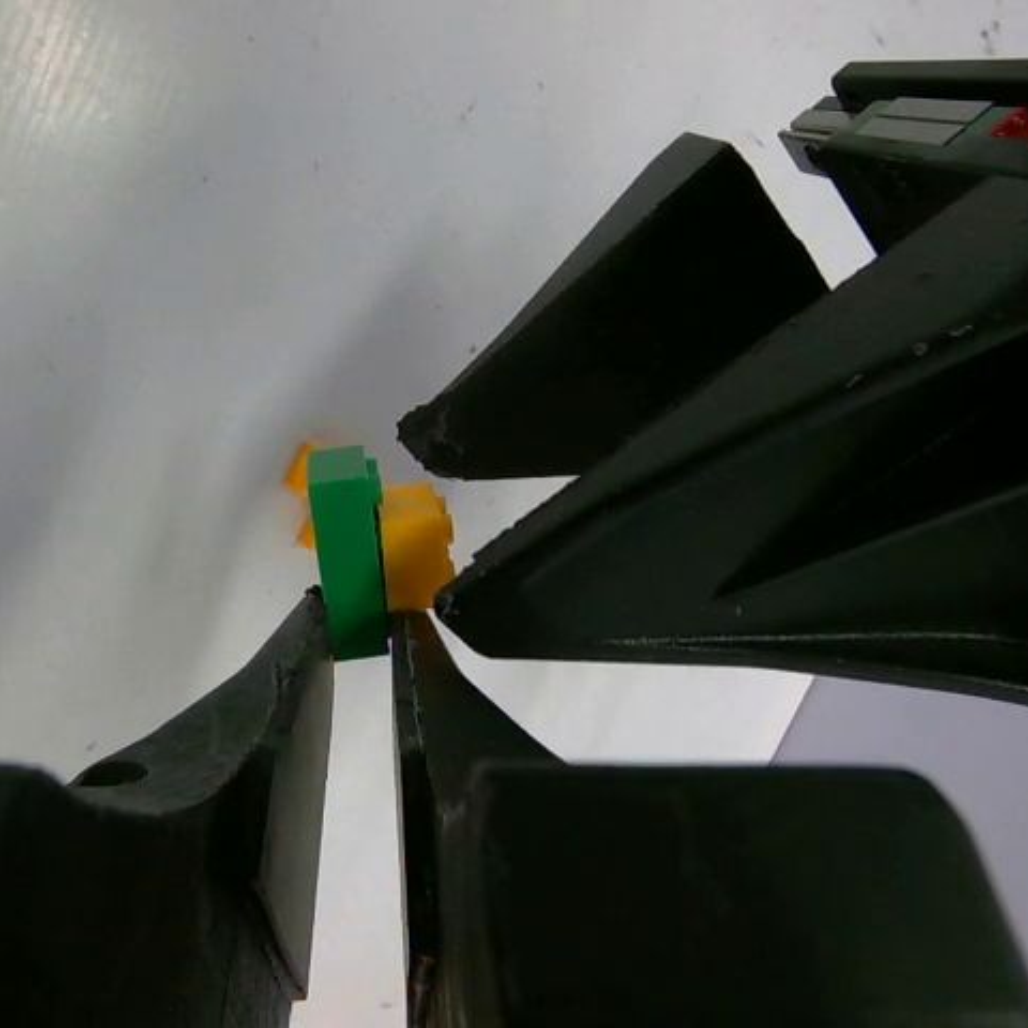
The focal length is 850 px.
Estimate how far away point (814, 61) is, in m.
0.35
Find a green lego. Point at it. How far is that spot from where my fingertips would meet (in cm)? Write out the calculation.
Where the fingertips would meet: pixel (362, 614), depth ~ 14.9 cm
Green lego: pixel (343, 491), depth ~ 12.7 cm
Ahead = object depth - fingertip depth = 12.7 - 14.9 = -2.2 cm
Right of the fingertips ~ -0.2 cm
Down from the fingertips ~ -2.1 cm
Straight-line distance = sqrt(ahead**2 + right**2 + down**2) = sqrt((-2.2)**2 + (-0.2)**2 + (-2.1)**2) = 3.0 cm
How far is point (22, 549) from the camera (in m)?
0.23
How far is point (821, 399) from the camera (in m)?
0.09
